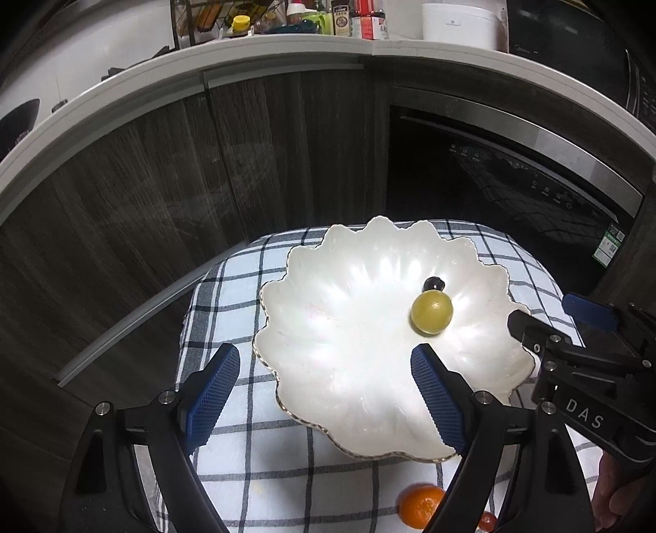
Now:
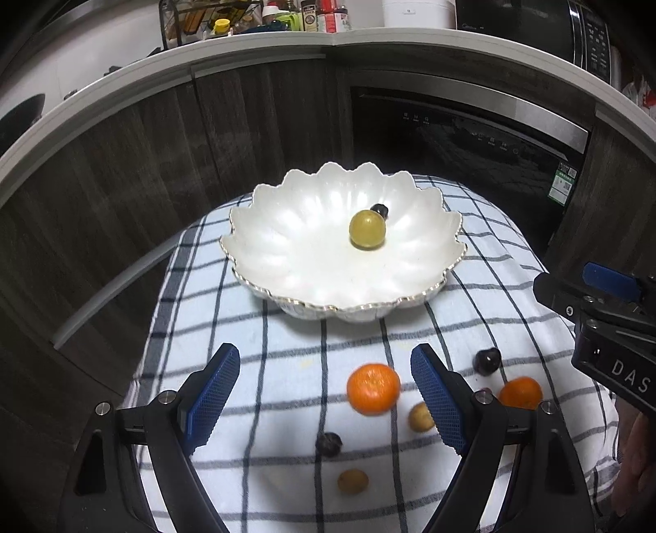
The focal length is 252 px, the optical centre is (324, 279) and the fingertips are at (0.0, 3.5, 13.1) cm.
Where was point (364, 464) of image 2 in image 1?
out of view
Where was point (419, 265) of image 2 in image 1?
[478, 361]
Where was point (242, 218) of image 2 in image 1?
[276, 298]
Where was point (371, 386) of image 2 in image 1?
[426, 514]
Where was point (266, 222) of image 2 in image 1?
[304, 297]
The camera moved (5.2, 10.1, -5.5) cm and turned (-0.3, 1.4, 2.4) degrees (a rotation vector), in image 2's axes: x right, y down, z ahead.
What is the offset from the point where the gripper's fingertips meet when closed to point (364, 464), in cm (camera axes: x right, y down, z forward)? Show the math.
Same point in image 1: out of view, so can't triangulate
Depth ≈ 16.1 cm
Right of the camera ≈ 3.2 cm
Down from the camera ≈ 14.9 cm
Offset = (right, down, depth) - fingertips = (3.2, 14.9, 16.1) - (0.0, 3.5, 13.1) = (3.2, 11.4, 3.0) cm
Between the fingers? no
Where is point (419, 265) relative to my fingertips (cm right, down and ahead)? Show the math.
Same point in image 1: (478, 361)
Lens distortion: too large to triangulate
Depth ≈ 29.2 cm
Right of the camera ≈ 11.5 cm
Down from the camera ≈ -1.7 cm
Offset = (right, down, depth) - fingertips = (11.5, -1.7, 29.2) - (0.0, 3.5, 13.1) = (11.5, -5.2, 16.1) cm
Between the fingers? no
